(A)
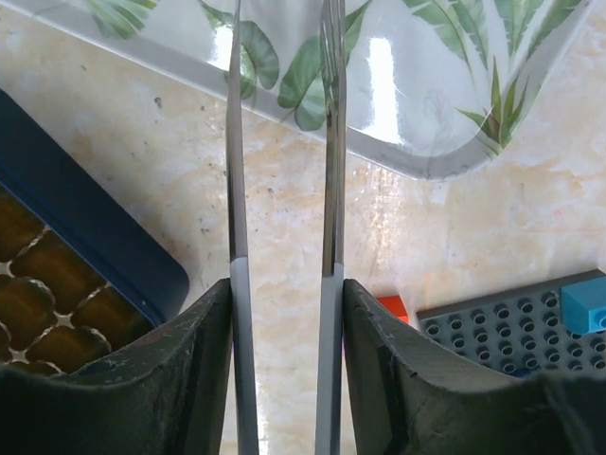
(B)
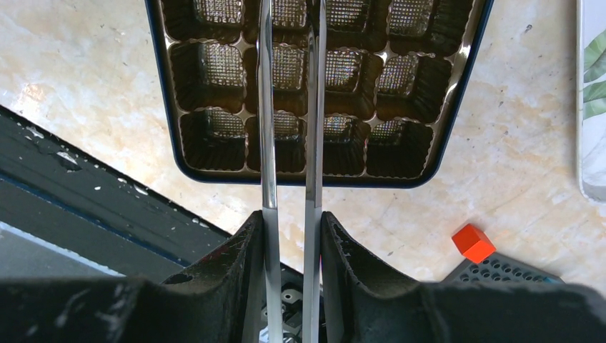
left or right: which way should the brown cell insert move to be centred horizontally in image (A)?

right

